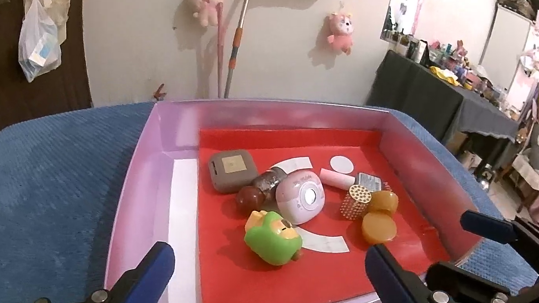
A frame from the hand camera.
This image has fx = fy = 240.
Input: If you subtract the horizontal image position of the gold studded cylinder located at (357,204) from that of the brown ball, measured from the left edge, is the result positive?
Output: No
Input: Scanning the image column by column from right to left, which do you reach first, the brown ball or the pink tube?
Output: The pink tube
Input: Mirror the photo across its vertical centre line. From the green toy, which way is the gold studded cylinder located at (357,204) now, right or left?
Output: Left
